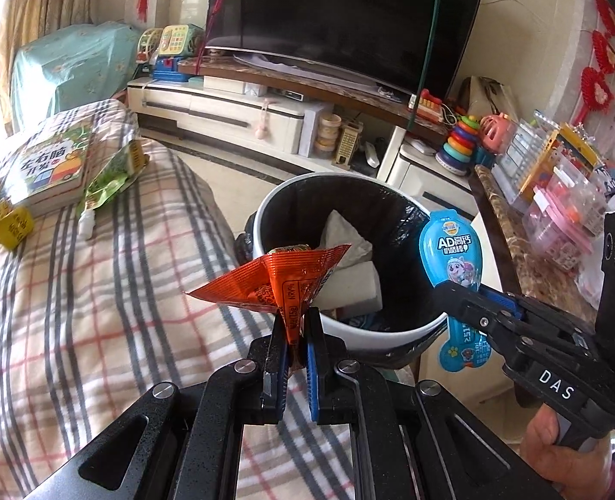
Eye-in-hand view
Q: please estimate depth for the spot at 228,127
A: 111.0 centimeters.
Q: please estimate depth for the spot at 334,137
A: 105.7 centimeters.
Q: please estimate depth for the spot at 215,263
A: 20.5 centimeters.
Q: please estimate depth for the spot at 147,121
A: 125.9 centimeters.
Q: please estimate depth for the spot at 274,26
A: 91.8 centimeters.
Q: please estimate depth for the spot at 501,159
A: 59.4 centimeters.
